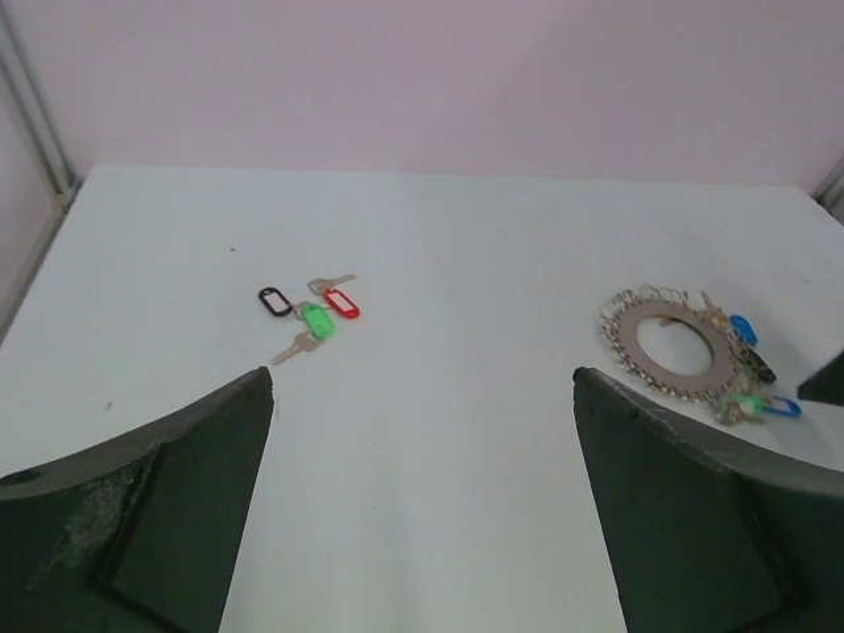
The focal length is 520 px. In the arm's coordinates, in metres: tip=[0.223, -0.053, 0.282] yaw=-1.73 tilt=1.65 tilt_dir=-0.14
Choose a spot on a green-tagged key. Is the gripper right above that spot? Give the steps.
Green-tagged key: pixel (314, 315)
Spot straight below the gripper: (374, 631)
Offset right in the picture ≈ -0.082 m
Offset up in the picture ≈ 0.281 m
Picture right, in the arm's axes = (cos(yaw), sin(yaw)) = (cos(-1.73), sin(-1.73)) = (-0.159, -0.987)
Picture up, in the arm's axes = (-sin(yaw), cos(yaw)) = (0.987, -0.159)
Move = offset right × picture right + offset up × picture up = -0.082 × (-0.159, -0.987) + 0.281 × (0.987, -0.159) = (0.290, 0.036) m
Goal = tip + move = (0.223, -0.053) + (0.290, 0.036) = (0.513, -0.017) m
Distance to move = √(0.290² + 0.036²) = 0.292 m
Lined up (within 0.02 m)? 0.292 ≥ 0.02, so no
